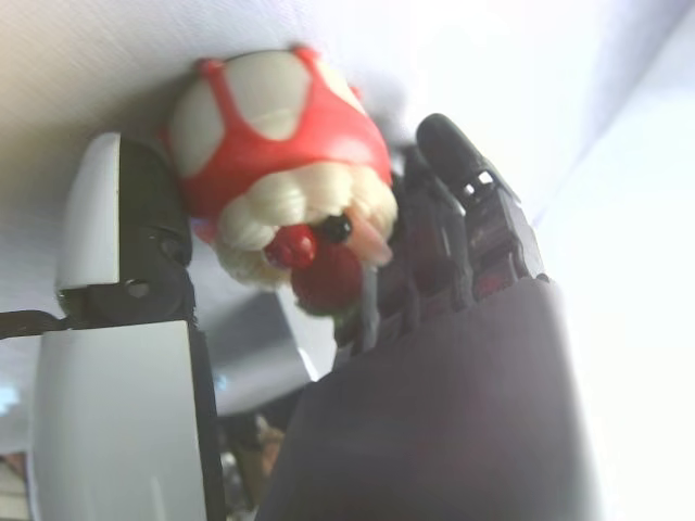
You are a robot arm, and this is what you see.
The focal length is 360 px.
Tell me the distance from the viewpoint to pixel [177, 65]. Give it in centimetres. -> Approximately 9.2 centimetres
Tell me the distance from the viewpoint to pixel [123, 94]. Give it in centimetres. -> Approximately 9.3 centimetres
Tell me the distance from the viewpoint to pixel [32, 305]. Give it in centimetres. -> Approximately 15.5 centimetres
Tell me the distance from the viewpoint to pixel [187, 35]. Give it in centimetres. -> Approximately 8.8 centimetres
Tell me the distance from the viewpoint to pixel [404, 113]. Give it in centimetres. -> Approximately 15.0 centimetres
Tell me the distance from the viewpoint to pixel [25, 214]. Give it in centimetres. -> Approximately 11.1 centimetres
